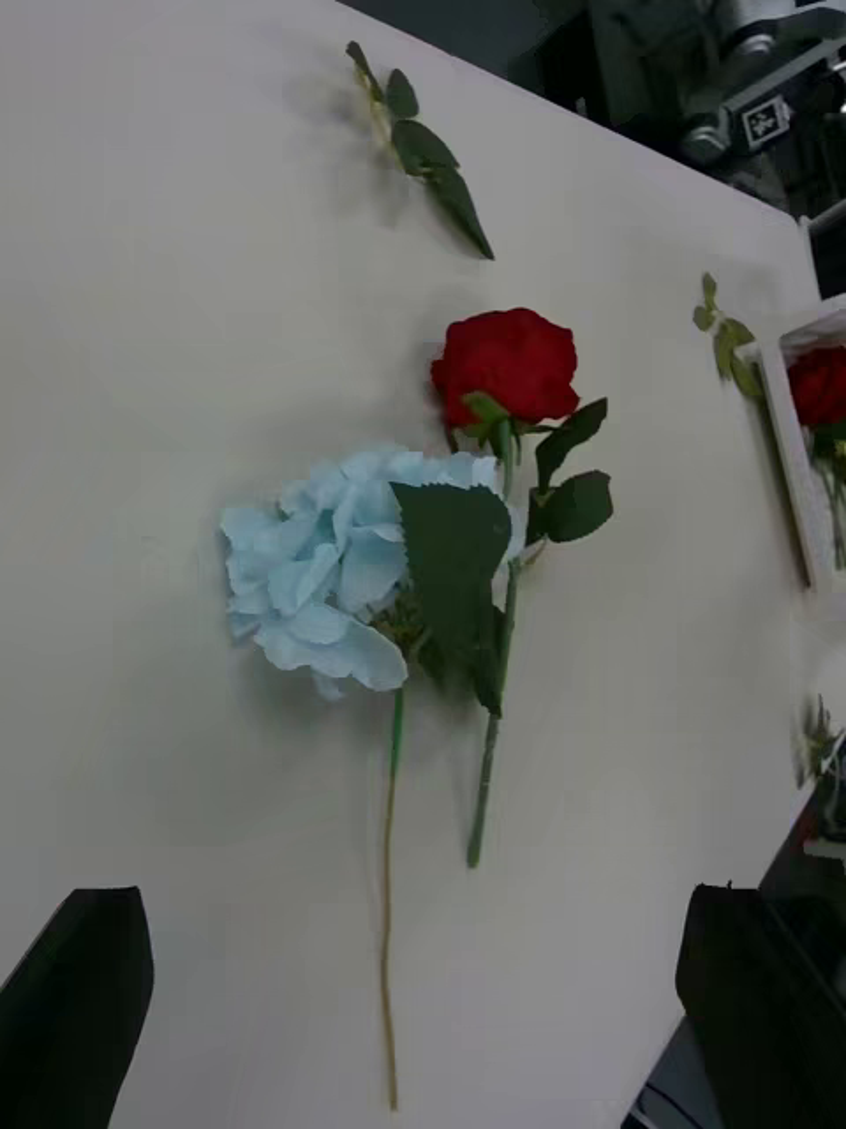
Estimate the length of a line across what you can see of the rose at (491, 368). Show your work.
Real size ≈ 8.4 cm
Opposite edges: (430, 373), (576, 362)
Size in pixels = √((576 − 430)² + (373 − 362)²) = 146 px
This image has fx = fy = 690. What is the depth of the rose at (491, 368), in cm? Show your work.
Distance = focal length × real size / size in pixels = 690 × 8.4 / 146 = 39.7 cm
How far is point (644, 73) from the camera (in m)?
2.220
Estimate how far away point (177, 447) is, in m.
0.296
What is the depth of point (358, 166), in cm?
40.1
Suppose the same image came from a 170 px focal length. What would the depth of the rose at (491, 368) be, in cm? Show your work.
Distance = focal length × real size / size in pixels = 170 × 8.4 / 146 = 9.8 cm
